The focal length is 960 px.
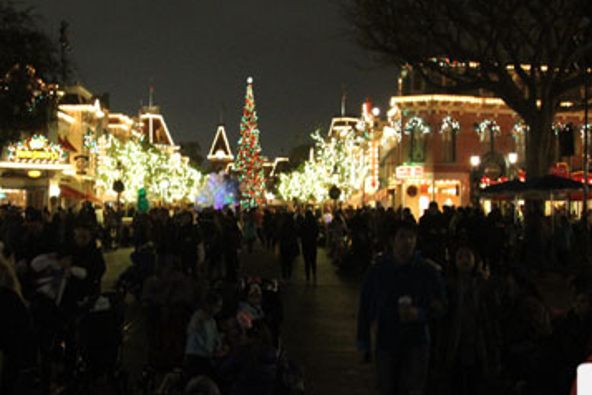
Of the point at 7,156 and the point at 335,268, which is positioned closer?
the point at 335,268

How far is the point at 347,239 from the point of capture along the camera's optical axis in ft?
103

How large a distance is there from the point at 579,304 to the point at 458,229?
48.5 ft

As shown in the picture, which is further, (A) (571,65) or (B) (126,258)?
(B) (126,258)

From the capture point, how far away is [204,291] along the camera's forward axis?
10251mm

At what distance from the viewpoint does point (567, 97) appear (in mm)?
34879

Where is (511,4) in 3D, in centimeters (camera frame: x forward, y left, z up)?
(2585, -570, 512)

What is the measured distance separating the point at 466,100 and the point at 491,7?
110ft

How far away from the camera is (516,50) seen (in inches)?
1054

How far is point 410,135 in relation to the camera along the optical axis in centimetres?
5966

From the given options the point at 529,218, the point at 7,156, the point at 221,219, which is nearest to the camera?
the point at 221,219

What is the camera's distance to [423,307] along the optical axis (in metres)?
7.36

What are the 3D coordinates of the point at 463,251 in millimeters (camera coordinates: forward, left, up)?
(8137, -1385, -445)

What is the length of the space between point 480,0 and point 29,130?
19226 millimetres

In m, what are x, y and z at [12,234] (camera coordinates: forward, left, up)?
(22.03, 6.59, -0.88)

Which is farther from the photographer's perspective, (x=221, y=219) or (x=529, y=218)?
(x=529, y=218)

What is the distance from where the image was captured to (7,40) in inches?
1326

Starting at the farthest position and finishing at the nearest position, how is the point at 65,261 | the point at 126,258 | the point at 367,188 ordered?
the point at 367,188 → the point at 126,258 → the point at 65,261

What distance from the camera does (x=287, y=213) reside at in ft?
83.7

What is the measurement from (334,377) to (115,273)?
1627 centimetres

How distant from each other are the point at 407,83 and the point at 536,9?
116 ft

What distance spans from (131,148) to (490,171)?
46823 mm

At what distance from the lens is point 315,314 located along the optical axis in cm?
1702
